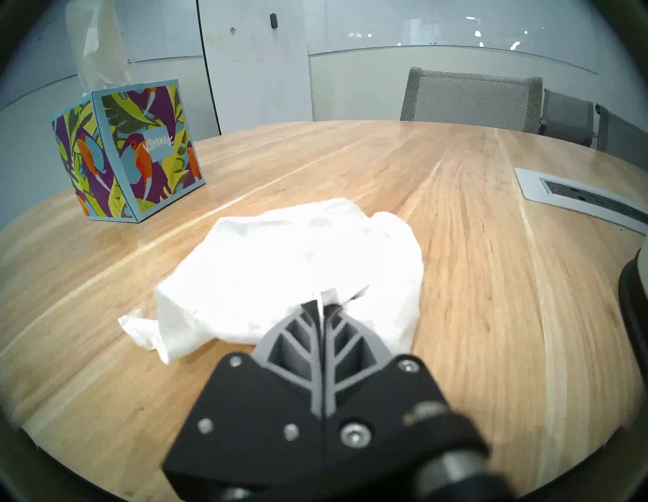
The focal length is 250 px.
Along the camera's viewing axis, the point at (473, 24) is 1.59 meters out.
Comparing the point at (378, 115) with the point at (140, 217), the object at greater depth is the point at (378, 115).
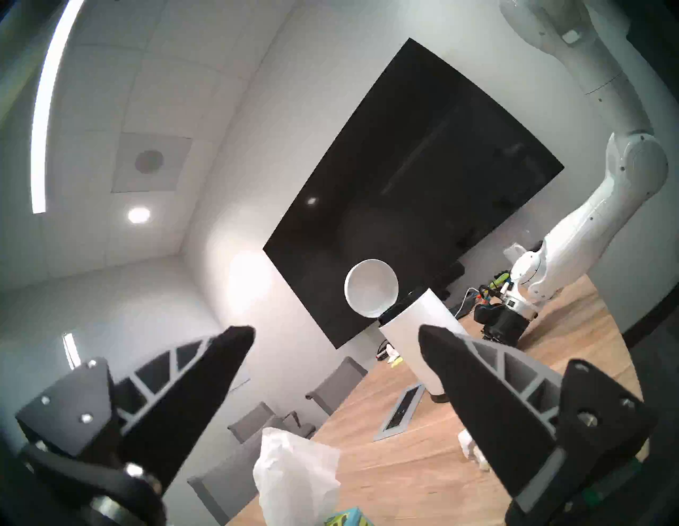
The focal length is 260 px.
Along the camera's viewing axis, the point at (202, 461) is 1.96 meters out.
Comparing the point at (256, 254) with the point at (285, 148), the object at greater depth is the point at (256, 254).
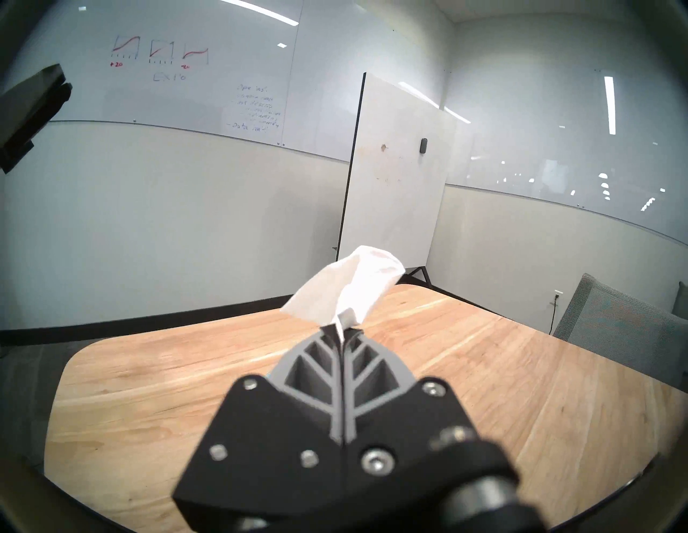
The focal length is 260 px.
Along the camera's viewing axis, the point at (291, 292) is 2.16 meters out.
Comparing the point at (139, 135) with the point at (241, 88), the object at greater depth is the point at (241, 88).
